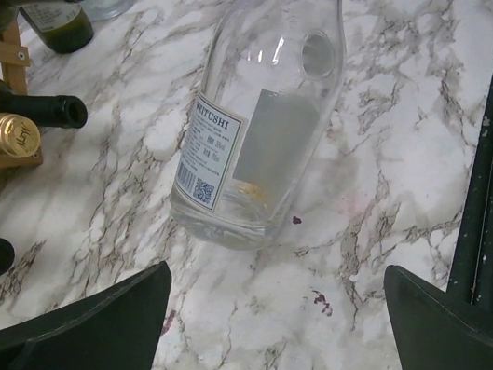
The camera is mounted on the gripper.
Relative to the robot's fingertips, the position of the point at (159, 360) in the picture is lower.
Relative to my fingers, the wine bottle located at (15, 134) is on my left.
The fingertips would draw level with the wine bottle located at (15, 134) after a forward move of 12.5cm.
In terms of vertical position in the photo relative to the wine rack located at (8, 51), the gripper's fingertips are further down.
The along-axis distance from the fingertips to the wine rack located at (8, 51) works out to 30.4cm.
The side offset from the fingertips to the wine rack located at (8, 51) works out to 29.0cm to the left.
